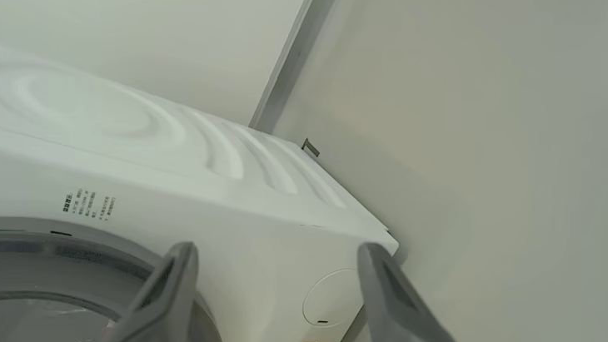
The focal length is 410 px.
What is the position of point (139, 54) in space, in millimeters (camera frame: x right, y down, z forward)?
(-342, -242, 842)

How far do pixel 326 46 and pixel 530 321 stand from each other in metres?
0.735

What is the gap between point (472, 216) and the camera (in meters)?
0.537

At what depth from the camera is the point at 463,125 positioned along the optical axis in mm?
598

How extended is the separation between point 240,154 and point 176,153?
0.419 feet

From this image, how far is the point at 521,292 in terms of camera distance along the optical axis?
17.89 inches

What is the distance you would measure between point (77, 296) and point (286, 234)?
241mm

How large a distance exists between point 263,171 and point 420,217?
0.235 metres

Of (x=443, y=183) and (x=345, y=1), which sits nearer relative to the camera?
(x=443, y=183)

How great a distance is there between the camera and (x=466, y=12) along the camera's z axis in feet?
2.157

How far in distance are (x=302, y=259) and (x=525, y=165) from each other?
283 millimetres

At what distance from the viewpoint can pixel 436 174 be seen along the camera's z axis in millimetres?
608

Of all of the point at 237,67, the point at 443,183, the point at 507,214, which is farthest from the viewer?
the point at 237,67

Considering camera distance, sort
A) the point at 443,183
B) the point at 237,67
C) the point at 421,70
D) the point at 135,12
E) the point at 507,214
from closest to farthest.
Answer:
the point at 507,214 → the point at 443,183 → the point at 421,70 → the point at 135,12 → the point at 237,67

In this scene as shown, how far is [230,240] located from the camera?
459mm

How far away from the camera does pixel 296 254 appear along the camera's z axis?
0.505 m

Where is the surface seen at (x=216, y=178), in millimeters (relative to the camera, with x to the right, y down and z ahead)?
(-106, 9, 482)

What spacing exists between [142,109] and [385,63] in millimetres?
440

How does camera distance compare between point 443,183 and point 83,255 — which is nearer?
point 83,255

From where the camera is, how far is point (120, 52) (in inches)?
32.44

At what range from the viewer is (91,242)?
0.366 meters

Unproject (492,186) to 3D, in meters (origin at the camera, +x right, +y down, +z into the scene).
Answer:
(0.231, 0.021, 0.530)

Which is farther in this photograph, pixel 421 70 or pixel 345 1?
pixel 345 1
